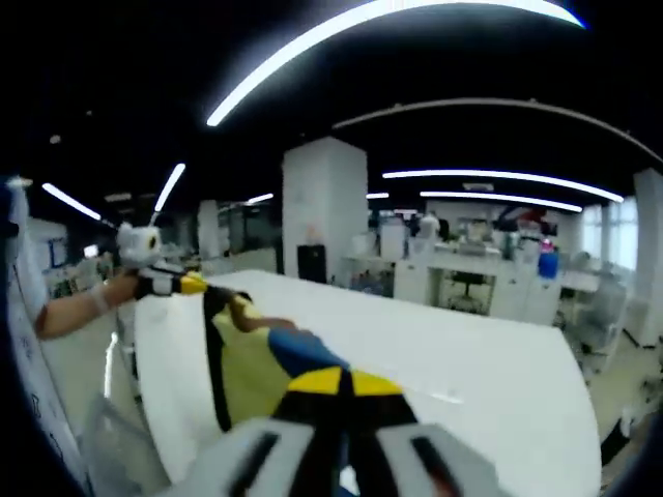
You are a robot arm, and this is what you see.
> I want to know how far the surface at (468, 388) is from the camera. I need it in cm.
44.5 centimetres
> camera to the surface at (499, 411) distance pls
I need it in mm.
331 millimetres
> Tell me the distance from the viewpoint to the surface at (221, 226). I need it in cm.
536.4 centimetres
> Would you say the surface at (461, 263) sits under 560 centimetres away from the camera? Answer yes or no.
yes
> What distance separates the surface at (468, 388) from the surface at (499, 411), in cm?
12.3 centimetres
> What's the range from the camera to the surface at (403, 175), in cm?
461.4 centimetres
